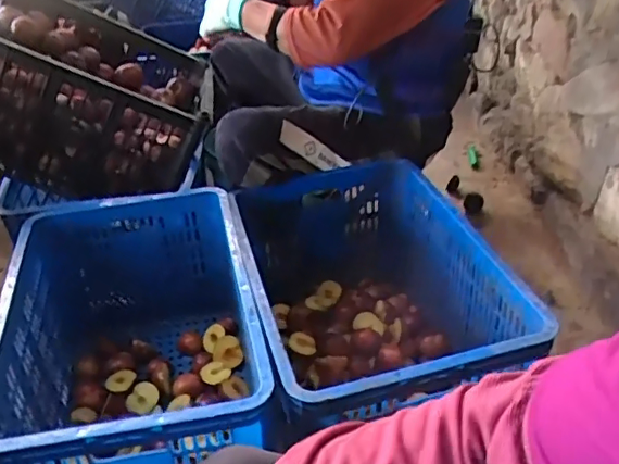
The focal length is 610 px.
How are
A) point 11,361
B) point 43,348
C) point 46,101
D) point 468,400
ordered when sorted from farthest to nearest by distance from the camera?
point 46,101 → point 43,348 → point 11,361 → point 468,400

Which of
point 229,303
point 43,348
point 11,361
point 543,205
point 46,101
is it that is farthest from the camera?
point 543,205

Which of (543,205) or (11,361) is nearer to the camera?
(11,361)

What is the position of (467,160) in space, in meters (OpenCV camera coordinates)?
(0.477, -0.216, 1.839)

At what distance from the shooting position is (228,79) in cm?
151.2

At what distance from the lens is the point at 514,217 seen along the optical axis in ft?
5.081

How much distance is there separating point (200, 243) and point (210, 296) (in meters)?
0.139

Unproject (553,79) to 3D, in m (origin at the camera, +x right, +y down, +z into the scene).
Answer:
(0.550, -0.343, 1.381)

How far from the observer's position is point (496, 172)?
1.717 meters

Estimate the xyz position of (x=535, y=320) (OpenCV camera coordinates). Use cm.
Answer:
(32.0, 12.4, 86.1)

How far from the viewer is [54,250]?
1.186 meters

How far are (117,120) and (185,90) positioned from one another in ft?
0.838

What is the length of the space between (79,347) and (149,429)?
52.8cm

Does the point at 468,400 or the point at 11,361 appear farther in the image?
the point at 11,361

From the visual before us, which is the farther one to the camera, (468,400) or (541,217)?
(541,217)

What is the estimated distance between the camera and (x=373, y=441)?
0.369 metres

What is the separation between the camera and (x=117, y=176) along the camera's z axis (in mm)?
1287

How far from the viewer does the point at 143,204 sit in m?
1.144

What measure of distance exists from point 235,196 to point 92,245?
31.3cm

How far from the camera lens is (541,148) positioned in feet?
4.812

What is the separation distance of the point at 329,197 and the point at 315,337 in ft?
1.019

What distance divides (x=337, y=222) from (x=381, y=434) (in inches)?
37.68

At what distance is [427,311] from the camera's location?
3.985 feet
